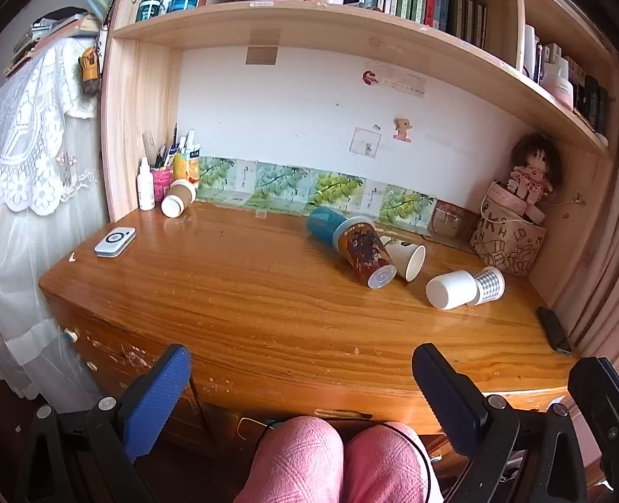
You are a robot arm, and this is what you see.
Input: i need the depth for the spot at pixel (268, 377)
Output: 28.0 cm
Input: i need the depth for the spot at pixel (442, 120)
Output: 59.0 cm
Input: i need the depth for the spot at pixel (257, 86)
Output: 60.4 cm
